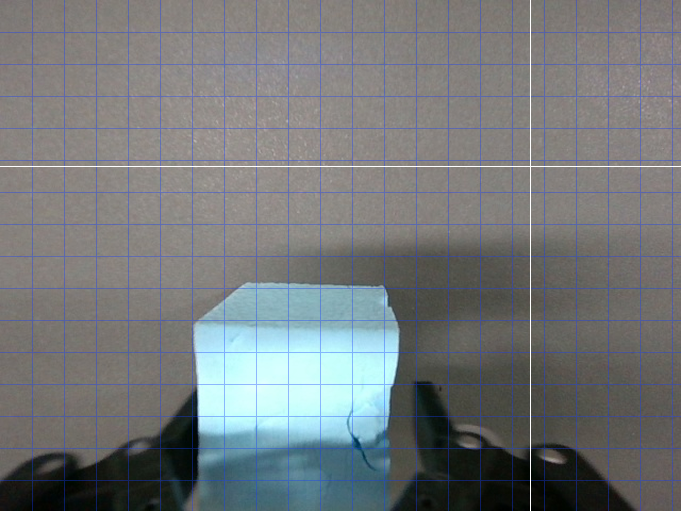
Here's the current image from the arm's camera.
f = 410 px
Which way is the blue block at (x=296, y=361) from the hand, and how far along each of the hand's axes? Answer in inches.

0 in to the left, then 2 in up, then 2 in back

